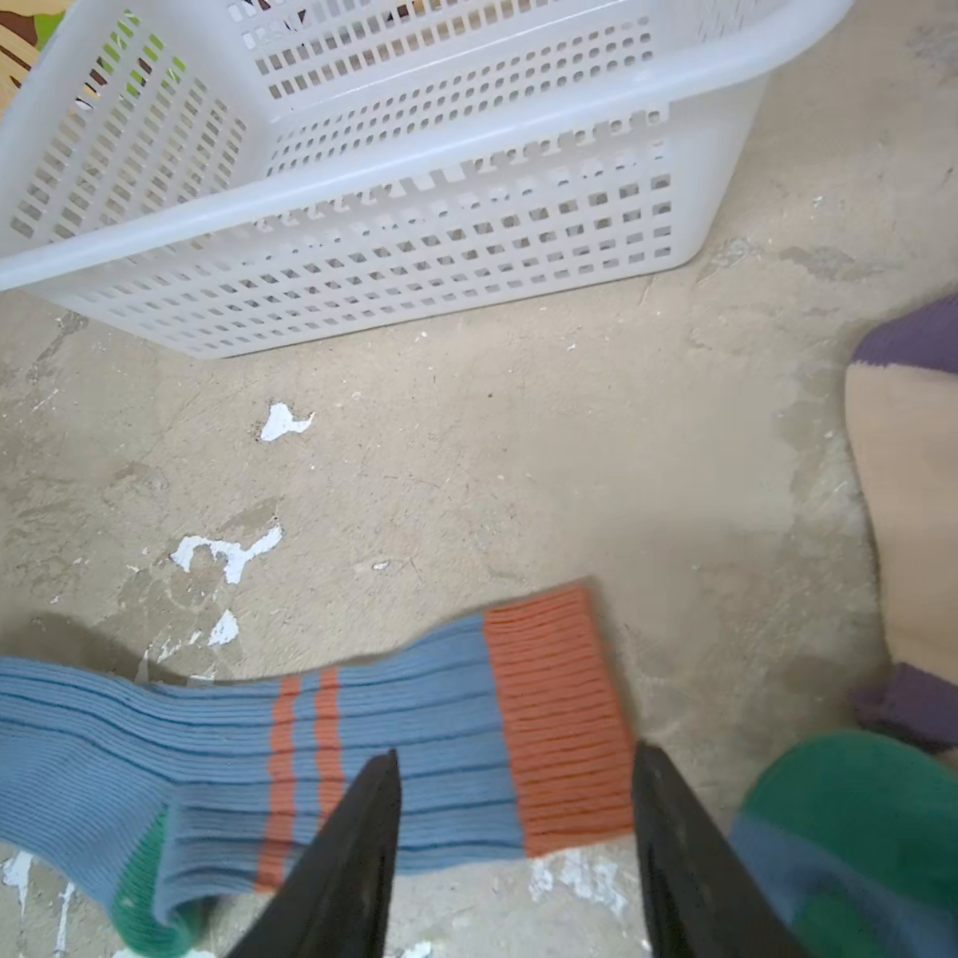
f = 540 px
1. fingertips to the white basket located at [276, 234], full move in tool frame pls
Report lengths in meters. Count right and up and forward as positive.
[-0.085, 0.074, 0.146]
